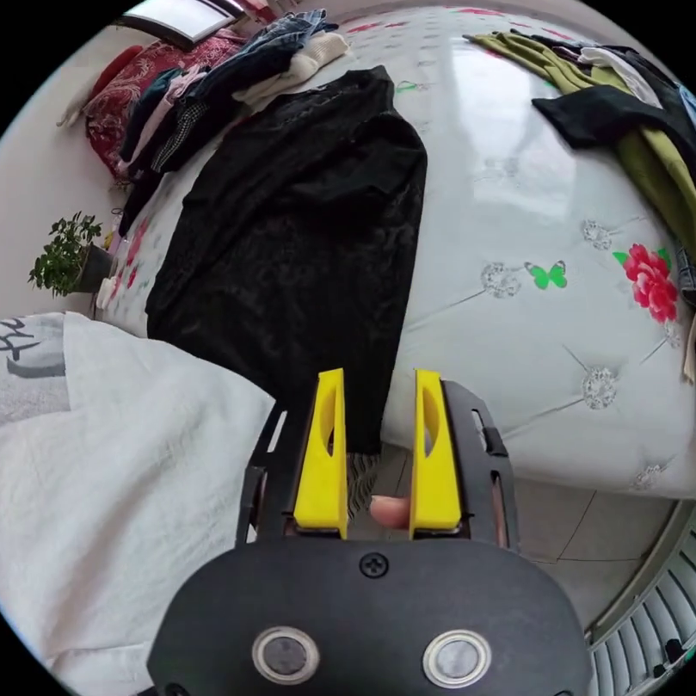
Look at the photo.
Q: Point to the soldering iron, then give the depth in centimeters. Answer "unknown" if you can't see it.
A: unknown
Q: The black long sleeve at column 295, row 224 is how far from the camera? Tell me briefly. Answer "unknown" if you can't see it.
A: Looks like 25.5 cm.
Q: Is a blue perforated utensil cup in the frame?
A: Nope
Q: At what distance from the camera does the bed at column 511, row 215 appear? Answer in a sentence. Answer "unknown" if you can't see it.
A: I'd say 16.3 cm.
